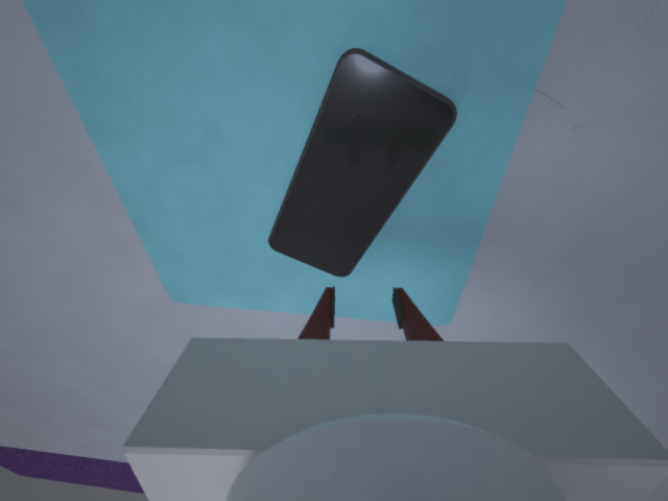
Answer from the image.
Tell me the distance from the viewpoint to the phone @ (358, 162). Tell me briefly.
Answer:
Close to 7.0 in.
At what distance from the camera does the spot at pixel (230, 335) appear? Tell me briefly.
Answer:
12.6 in or so.
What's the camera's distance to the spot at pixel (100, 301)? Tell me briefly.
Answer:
It's about 12.2 in away.
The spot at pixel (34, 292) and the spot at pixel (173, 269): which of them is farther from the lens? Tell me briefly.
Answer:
I'd go with the spot at pixel (34, 292).
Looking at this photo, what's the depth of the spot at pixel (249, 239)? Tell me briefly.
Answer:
I'd estimate 9.3 in.
